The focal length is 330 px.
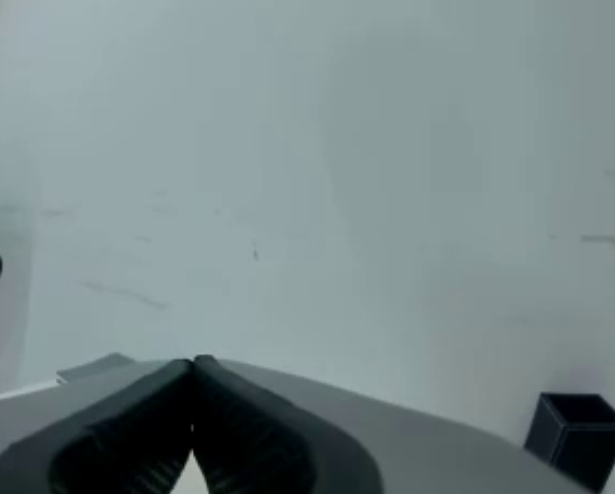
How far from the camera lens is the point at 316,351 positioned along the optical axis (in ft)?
1.618

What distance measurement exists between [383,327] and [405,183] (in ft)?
0.632

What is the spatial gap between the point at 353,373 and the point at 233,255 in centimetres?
24.9

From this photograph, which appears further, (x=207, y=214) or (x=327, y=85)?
(x=207, y=214)

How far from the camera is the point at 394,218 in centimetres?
46.2

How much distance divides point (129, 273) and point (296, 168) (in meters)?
0.388

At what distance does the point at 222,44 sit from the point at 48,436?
0.627 m

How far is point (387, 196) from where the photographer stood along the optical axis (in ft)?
1.519

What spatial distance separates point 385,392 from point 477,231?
24.2 centimetres

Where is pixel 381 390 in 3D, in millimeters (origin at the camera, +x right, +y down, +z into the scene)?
(108, 198, 471)

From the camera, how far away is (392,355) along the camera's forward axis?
0.467 metres

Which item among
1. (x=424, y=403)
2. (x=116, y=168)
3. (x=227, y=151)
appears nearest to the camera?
(x=424, y=403)

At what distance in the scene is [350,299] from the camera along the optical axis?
47.9 cm

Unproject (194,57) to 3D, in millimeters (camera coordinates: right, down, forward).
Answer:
(-198, -362, 534)

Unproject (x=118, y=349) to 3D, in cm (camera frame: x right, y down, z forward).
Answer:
(-37.3, 22.8, 59.9)

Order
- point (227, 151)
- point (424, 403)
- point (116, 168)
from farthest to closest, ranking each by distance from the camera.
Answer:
point (116, 168), point (227, 151), point (424, 403)

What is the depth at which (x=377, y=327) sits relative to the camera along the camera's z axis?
0.472 m

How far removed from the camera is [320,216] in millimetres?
487

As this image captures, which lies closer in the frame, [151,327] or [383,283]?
[383,283]

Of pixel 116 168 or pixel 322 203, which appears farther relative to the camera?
pixel 116 168

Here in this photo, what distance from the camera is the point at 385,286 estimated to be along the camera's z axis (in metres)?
0.467

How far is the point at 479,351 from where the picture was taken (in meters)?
0.438

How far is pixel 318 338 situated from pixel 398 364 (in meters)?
0.116
